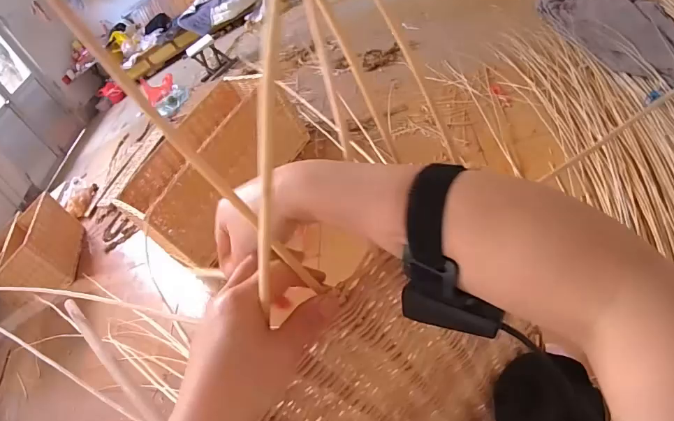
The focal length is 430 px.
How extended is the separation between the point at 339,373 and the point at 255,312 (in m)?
0.119

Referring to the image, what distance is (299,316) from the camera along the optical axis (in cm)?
26.8

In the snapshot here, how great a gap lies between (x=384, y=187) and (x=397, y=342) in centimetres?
17.9

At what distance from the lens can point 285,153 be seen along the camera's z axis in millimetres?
1891

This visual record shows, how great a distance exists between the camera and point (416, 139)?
1569mm

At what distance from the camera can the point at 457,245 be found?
21.8cm

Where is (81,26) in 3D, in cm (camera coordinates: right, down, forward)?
(-366.6, -278.3, 499.8)

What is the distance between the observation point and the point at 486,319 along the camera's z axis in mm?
254

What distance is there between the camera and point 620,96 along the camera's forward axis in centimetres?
132.8

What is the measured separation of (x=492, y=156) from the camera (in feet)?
4.624

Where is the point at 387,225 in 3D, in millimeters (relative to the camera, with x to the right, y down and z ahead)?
(28, 8, 236)

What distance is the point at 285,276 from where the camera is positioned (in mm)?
280

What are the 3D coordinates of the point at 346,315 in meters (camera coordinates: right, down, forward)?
(0.007, 0.080, 0.318)

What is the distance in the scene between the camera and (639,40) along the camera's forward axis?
1.424 m

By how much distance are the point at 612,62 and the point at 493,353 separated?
1.630 m
